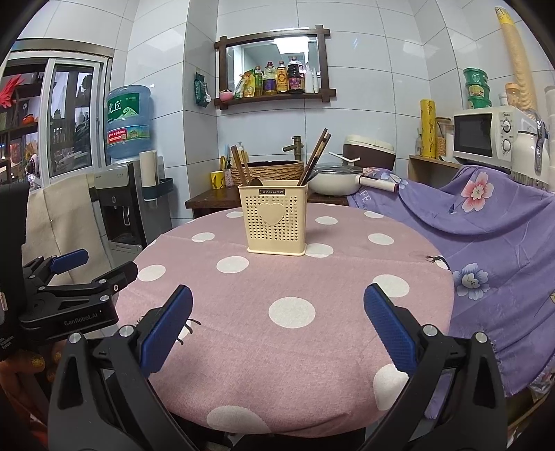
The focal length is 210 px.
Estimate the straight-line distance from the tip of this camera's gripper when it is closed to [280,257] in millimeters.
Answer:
337

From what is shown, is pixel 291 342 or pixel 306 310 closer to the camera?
pixel 291 342

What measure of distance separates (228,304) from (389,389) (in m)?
0.268

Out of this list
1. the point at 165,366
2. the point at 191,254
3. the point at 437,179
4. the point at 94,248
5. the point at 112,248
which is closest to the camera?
the point at 165,366

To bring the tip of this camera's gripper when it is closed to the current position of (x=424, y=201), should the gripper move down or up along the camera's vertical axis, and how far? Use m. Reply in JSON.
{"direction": "up", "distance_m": 0.129}

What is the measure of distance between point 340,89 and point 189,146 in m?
0.972

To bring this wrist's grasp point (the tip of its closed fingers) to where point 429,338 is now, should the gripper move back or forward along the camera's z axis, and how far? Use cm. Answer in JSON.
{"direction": "back", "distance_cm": 7.1}

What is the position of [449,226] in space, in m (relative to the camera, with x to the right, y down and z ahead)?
(0.602, 0.009, 0.564)

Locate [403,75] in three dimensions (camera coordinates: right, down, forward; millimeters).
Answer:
(845, -991, 970)

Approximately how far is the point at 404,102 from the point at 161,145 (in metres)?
1.522

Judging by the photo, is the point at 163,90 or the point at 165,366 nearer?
the point at 165,366

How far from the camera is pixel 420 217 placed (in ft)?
2.233

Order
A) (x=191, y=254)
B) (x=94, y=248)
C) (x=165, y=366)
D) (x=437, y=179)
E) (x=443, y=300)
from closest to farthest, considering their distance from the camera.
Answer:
(x=165, y=366) < (x=443, y=300) < (x=191, y=254) < (x=94, y=248) < (x=437, y=179)

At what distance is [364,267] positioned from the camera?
0.399 m

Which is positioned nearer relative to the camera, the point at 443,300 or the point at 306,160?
the point at 443,300

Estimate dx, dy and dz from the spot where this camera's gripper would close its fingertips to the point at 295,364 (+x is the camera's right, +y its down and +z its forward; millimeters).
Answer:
(21, 131, 85)

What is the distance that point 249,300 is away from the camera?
33.5 cm

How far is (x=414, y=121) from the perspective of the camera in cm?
107.7

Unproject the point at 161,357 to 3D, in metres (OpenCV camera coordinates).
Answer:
(-0.050, 0.058, 0.069)

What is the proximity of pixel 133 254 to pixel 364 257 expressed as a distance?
107.8 cm

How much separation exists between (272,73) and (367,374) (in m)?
1.426

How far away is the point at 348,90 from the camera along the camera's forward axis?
1.098 metres

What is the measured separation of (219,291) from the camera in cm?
35.7

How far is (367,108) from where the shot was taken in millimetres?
1119

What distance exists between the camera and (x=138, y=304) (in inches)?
12.08

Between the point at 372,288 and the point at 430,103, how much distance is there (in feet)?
4.448

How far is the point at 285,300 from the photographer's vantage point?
1.083 ft
